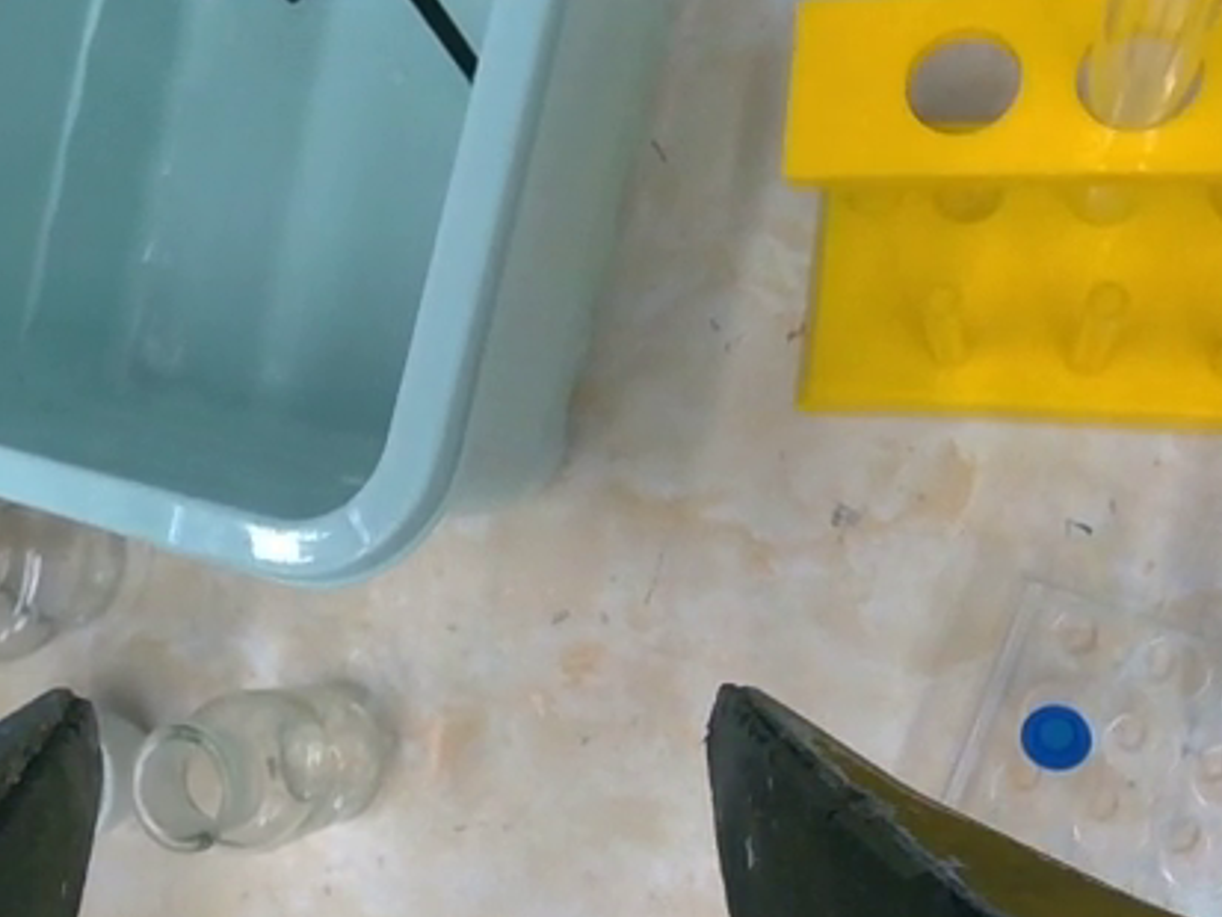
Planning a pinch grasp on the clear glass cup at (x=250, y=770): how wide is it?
42 mm
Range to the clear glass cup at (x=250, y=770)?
340 mm
